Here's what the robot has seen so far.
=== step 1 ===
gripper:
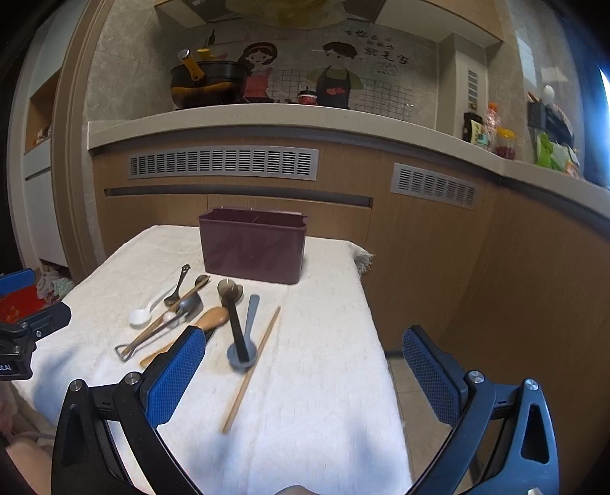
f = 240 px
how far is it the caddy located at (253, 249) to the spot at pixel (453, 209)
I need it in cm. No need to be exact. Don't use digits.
fifty-five centimetres
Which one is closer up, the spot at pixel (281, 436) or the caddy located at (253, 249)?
the spot at pixel (281, 436)
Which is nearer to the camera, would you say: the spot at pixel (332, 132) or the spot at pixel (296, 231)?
the spot at pixel (296, 231)
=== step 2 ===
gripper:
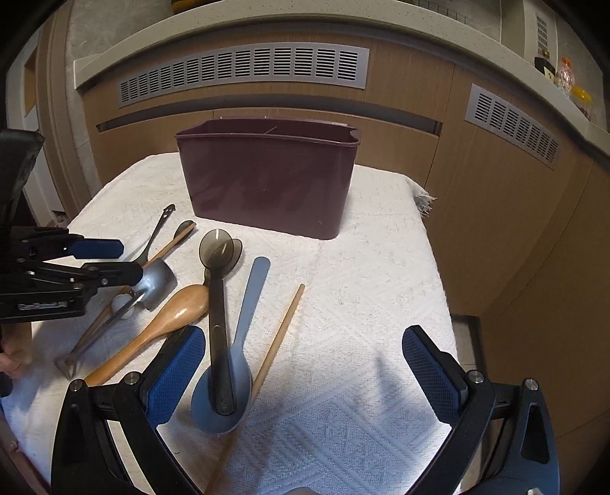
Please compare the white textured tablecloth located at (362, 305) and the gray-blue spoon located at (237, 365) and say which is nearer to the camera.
the gray-blue spoon
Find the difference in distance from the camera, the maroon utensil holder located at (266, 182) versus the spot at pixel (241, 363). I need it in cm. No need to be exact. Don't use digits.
seven centimetres
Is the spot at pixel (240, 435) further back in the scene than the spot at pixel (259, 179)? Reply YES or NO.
NO
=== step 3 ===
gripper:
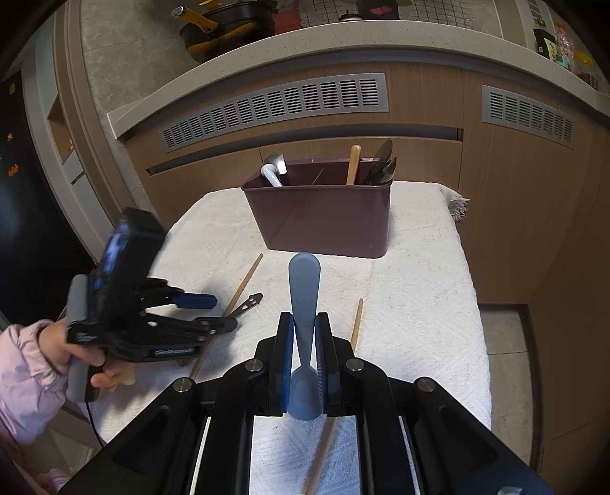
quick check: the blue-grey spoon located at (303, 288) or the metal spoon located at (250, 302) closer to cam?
the blue-grey spoon
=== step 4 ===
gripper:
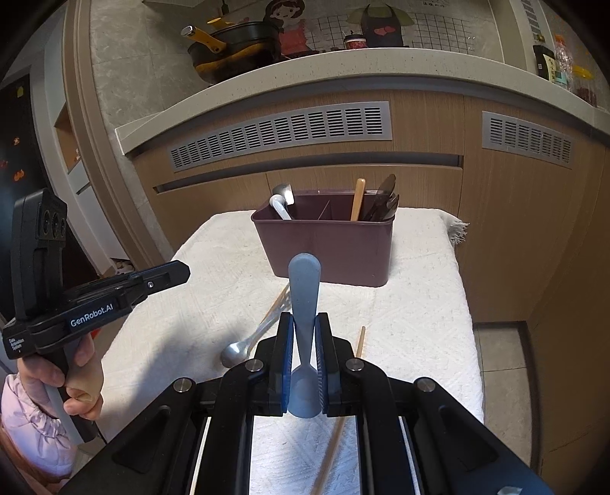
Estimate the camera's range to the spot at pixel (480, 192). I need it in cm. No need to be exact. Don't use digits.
thirty-eight centimetres
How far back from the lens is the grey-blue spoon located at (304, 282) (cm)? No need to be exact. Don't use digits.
ten centimetres
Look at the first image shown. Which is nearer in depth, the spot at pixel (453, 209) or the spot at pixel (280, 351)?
the spot at pixel (280, 351)
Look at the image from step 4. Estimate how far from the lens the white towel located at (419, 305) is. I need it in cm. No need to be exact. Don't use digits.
twenty-seven centimetres
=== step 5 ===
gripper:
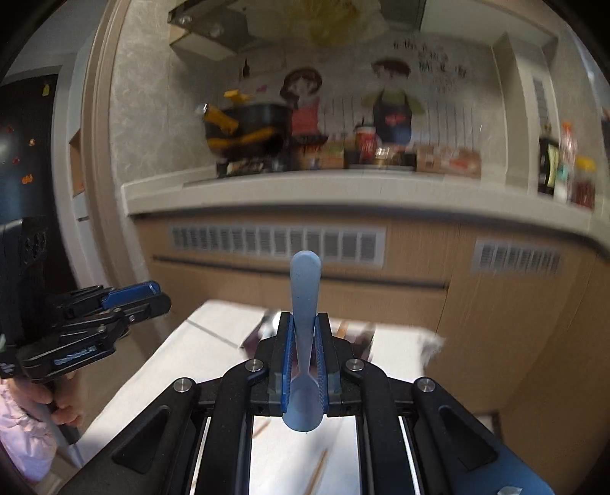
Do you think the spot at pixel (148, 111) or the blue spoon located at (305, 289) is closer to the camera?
the blue spoon located at (305, 289)
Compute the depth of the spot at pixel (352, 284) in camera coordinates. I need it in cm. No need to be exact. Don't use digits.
fifty centimetres
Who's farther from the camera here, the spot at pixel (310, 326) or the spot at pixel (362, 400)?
the spot at pixel (310, 326)
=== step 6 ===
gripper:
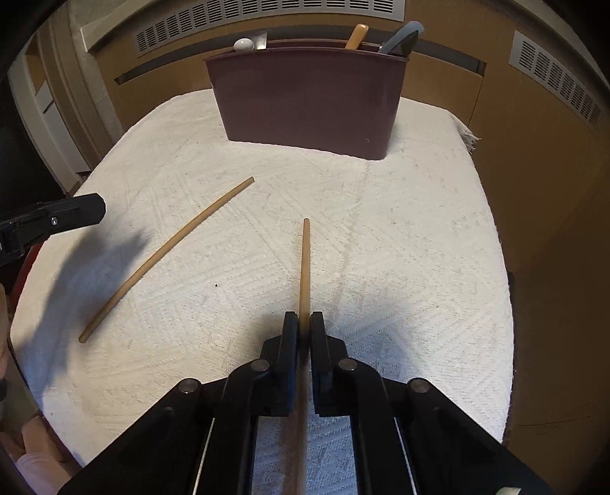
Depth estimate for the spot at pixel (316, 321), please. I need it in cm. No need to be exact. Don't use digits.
eleven centimetres
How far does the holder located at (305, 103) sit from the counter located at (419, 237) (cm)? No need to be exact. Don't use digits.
fourteen centimetres
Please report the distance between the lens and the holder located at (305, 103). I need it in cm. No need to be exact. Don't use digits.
seventeen centimetres
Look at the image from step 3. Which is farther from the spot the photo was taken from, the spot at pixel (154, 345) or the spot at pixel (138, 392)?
the spot at pixel (138, 392)
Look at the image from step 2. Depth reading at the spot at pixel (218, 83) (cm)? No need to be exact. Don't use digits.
thirty-three centimetres
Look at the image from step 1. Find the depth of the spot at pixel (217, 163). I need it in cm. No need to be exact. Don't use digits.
fifty-four centimetres
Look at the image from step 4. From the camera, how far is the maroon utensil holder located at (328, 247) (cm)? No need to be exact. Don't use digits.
twenty-nine centimetres
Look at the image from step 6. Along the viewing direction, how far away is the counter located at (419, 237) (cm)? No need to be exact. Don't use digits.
fifteen centimetres
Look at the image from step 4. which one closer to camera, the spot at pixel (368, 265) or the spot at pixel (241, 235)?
the spot at pixel (368, 265)
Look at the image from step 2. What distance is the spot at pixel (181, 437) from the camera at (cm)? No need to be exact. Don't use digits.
ten centimetres
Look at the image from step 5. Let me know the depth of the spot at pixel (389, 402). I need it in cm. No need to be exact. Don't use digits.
five centimetres
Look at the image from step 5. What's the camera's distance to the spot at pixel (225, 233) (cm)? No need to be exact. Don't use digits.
fifty-five centimetres
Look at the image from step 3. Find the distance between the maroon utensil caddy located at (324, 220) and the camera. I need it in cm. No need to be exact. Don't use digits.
twenty-eight centimetres
